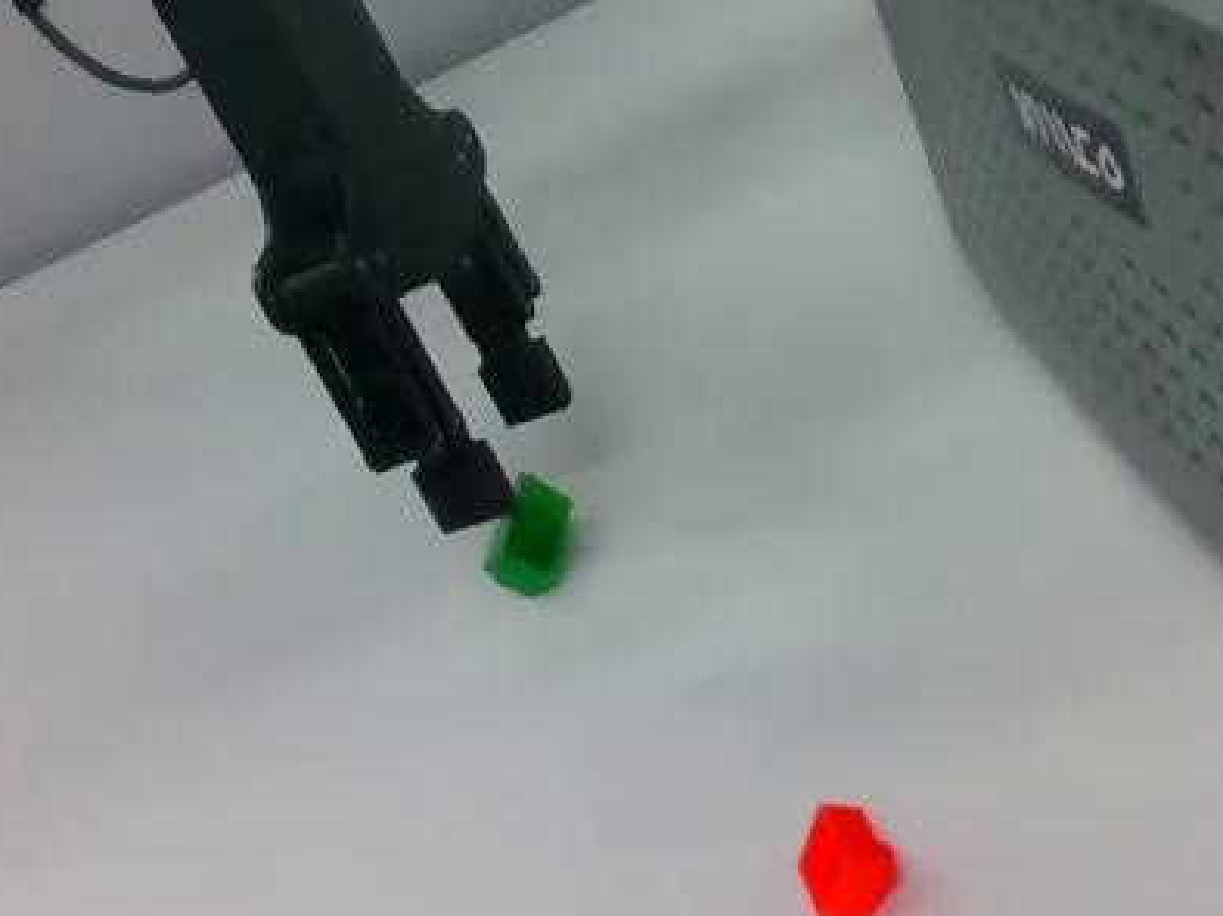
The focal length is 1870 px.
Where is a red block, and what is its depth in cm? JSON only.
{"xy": [848, 870], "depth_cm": 35.9}
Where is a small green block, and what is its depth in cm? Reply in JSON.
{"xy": [532, 544], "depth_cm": 48.5}
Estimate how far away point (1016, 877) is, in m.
0.36
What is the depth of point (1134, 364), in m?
0.39
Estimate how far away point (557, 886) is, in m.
0.40
